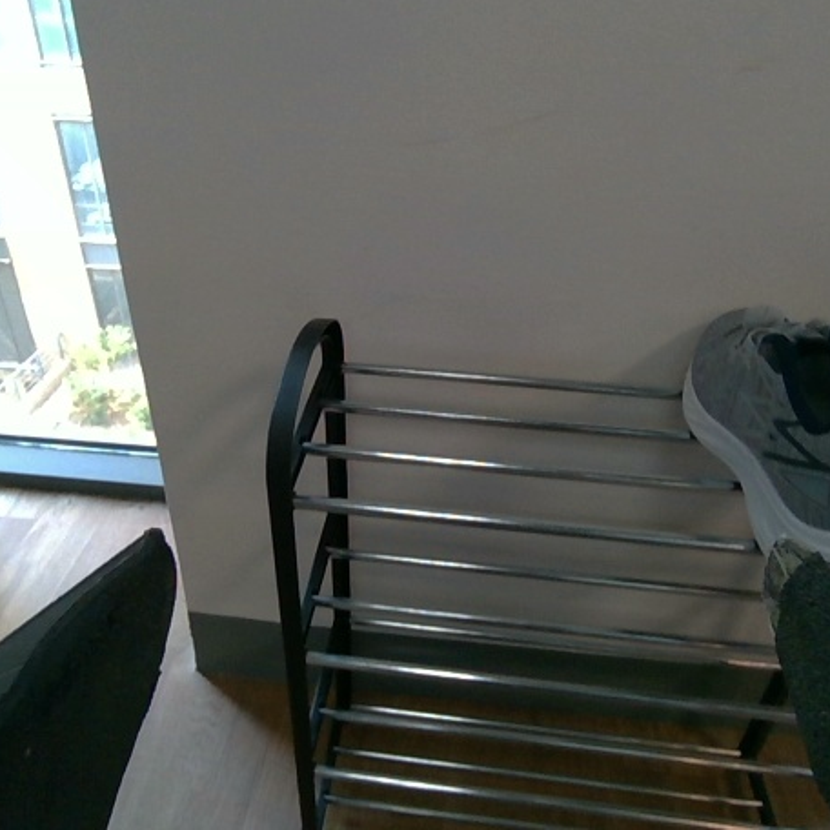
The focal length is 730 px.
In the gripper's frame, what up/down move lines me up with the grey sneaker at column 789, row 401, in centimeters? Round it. It's 12 cm down.
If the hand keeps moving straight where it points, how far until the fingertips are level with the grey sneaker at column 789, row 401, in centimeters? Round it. The grey sneaker at column 789, row 401: 24 cm.
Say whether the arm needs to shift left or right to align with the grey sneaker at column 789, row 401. Easy: right.
